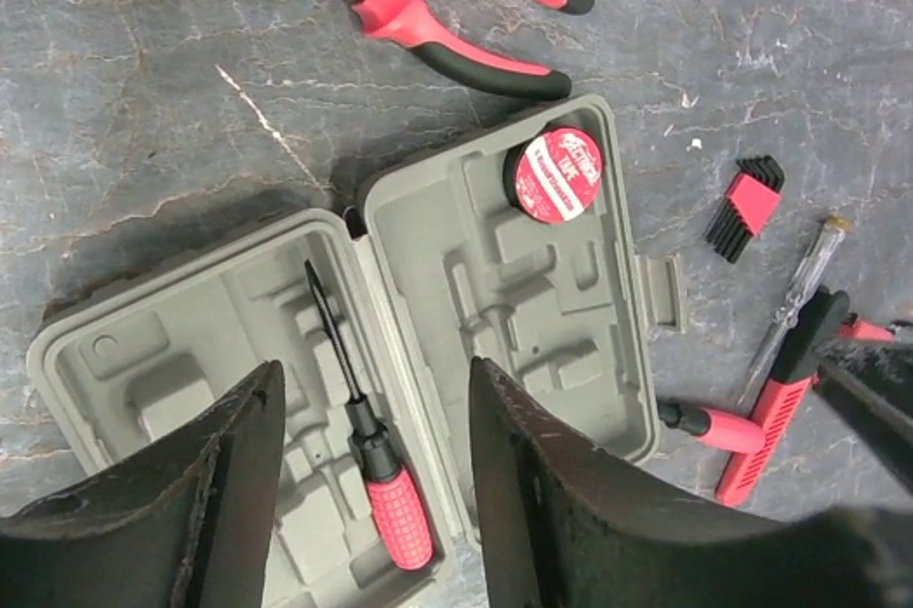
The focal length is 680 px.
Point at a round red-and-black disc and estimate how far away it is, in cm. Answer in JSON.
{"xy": [560, 174], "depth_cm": 29.9}
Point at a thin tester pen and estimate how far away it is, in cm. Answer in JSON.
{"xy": [800, 282], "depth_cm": 42.8}
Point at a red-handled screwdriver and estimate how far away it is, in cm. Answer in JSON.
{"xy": [390, 485], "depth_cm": 30.4}
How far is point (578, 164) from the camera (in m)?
0.30
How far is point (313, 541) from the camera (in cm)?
30.2
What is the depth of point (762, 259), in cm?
41.3
